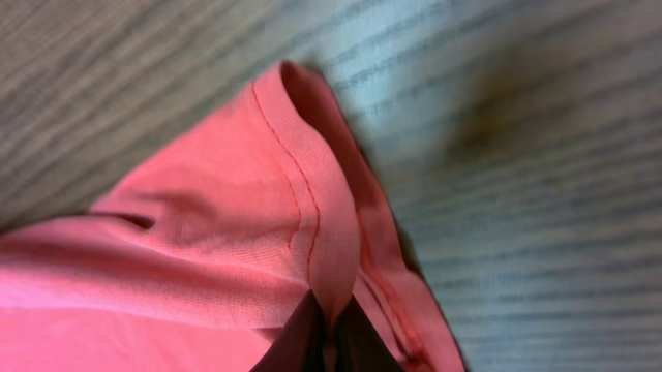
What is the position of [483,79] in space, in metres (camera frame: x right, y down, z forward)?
(0.046, -0.031, 0.099)

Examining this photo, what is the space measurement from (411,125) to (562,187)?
5.0cm

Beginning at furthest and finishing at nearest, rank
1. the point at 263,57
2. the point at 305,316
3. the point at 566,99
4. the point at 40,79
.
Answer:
the point at 40,79 > the point at 263,57 > the point at 566,99 > the point at 305,316

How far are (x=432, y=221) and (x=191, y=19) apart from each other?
11.2 cm

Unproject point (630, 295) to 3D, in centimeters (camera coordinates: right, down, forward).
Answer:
(9.7, 3.6, 10.7)

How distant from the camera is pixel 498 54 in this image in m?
0.096

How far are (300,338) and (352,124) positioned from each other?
7.2 cm

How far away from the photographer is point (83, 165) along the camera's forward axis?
158 millimetres

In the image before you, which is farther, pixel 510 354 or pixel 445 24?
pixel 510 354

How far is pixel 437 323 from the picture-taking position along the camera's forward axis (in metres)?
0.131

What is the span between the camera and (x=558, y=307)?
11.5 cm

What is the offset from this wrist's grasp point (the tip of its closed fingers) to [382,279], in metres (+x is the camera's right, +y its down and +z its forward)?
(0.021, 0.001, 0.032)

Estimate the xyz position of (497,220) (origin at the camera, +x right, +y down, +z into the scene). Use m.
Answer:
(0.056, 0.012, 0.111)

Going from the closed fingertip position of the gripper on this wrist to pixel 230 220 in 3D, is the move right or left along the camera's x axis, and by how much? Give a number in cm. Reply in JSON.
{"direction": "left", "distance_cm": 3.7}

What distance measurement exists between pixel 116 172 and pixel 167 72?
0.057m

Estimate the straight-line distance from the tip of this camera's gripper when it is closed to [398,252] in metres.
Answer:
0.040

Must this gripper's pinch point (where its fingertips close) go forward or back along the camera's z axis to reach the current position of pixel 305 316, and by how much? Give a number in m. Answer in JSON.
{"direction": "back", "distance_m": 0.021}

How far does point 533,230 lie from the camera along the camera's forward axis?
0.109 metres

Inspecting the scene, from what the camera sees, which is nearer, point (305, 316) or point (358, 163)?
point (305, 316)

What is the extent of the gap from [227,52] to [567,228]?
128mm

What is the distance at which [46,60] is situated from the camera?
143 mm

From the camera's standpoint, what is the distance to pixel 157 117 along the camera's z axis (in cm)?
13.6

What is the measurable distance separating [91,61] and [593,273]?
20.2 cm

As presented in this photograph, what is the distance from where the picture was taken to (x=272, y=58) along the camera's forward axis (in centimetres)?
11.5

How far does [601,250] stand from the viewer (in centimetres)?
10.5

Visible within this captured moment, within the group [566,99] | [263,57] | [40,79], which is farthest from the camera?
[40,79]

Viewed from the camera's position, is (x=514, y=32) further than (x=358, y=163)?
No
